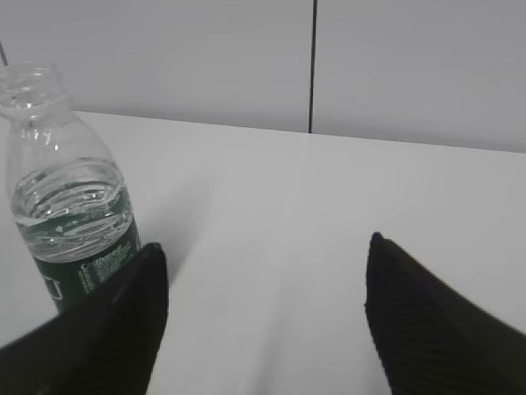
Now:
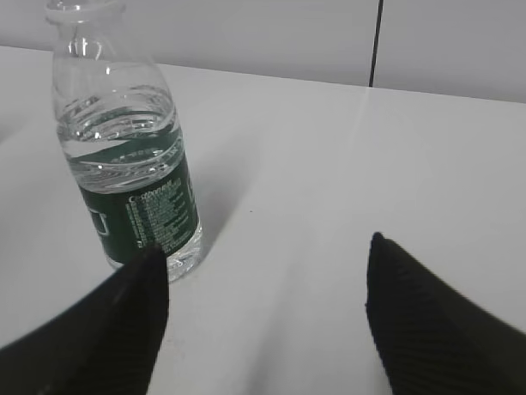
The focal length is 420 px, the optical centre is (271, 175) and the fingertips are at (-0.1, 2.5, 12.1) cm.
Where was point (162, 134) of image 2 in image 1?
[114, 203]
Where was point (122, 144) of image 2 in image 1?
[74, 215]
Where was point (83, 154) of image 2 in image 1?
[36, 224]
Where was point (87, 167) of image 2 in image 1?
[40, 240]
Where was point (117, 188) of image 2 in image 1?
[70, 257]
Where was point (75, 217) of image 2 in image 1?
[26, 278]
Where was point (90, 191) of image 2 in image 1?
[44, 261]
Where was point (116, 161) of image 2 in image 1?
[68, 233]
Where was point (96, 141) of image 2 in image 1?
[49, 215]
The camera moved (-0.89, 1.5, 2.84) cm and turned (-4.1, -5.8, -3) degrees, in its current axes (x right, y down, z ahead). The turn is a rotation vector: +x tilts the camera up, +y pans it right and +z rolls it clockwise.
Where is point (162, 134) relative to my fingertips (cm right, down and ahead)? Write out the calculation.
Match in image 1: (114, 203)
Lens distortion: small
Without the rotation = (114, 203) rotated by (4.1, 5.8, 3) degrees = (161, 166)
Disparity in y = 166 - 134 = 32 px
Pixels from centre = 166 - 175 = -9 px
Depth = (focal length * move down - pixels from centre * move ahead) / disparity = (420 * 1.5 - (-9) * 2.84) / 32 = (630 - (-25.56)) / 32 = 655.56 / 32 = 20.5 cm
Right of the camera = (x - centre x) * depth / focal length = (162 - 271) * 20.5 / 420 = -5.3 cm
Down from the camera = (y - centre y) * depth / focal length = (134 - 175) * 20.5 / 420 = -2.0 cm
Offset = (right, down, depth) - fingertips = (-5.3, -2.0, 20.5) - (-0.1, 2.5, 12.1) = (-5.2, -4.5, 8.4) cm
Between the fingers? no
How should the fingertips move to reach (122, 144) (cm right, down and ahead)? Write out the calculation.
Match in image 1: (74, 215)
Lens distortion: small
Without the rotation = (74, 215) rotated by (4.1, 5.8, 3) degrees = (123, 175)
Disparity in y = 175 - 144 = 31 px
Pixels from centre = 175 - 175 = 0 px
Depth = (focal length * move down - pixels from centre * move ahead) / disparity = (420 * 1.5 - 0 * 2.84) / 31 = (630 - 0) / 31 = 630 / 31 = 20.3 cm
Right of the camera = (x - centre x) * depth / focal length = (122 - 271) * 20.3 / 420 = -7.2 cm
Down from the camera = (y - centre y) * depth / focal length = (144 - 175) * 20.3 / 420 = -1.5 cm
Offset = (right, down, depth) - fingertips = (-7.2, -1.5, 20.3) - (-0.1, 2.5, 12.1) = (-7.1, -4.0, 8.2) cm
Between the fingers? no
